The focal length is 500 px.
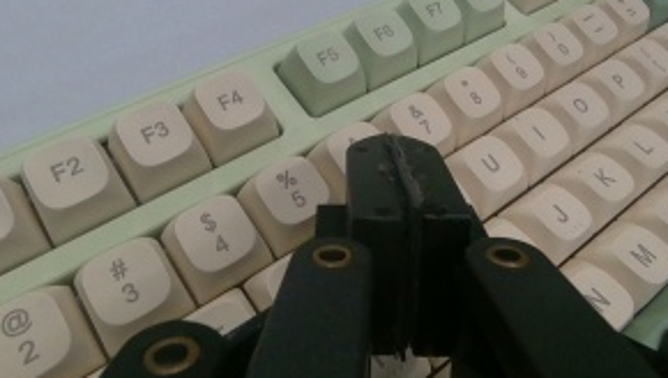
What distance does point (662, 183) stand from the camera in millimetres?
134

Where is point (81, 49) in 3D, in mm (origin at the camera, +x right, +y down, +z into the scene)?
(-87, -48, 171)

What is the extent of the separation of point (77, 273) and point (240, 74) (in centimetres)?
5.6

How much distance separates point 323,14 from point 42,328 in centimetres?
14.9

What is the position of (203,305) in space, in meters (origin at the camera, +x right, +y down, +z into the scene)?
(-0.026, 0.023, 0.100)

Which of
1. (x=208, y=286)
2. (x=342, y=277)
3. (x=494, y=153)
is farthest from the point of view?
(x=494, y=153)

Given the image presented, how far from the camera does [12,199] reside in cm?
9.8

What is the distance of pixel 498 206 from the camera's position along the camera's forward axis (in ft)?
0.400

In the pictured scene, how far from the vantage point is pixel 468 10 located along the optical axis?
0.146m

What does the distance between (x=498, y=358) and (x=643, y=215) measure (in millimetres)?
85

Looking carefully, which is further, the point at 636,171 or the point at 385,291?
the point at 636,171

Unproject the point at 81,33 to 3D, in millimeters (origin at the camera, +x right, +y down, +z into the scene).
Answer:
(-89, -55, 174)

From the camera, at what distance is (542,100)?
14.1 cm

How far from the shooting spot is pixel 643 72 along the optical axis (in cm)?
15.1

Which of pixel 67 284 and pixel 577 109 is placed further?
pixel 577 109

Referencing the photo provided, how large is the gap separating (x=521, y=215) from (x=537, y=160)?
0.059ft

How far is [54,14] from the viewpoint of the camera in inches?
6.99

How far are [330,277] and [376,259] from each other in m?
0.011

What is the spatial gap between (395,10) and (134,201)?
8.7cm

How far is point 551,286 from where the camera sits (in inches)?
2.64

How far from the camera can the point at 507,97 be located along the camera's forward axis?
136 mm

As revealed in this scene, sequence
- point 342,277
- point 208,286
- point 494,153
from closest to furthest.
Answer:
point 342,277, point 208,286, point 494,153

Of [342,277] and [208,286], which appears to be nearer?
[342,277]
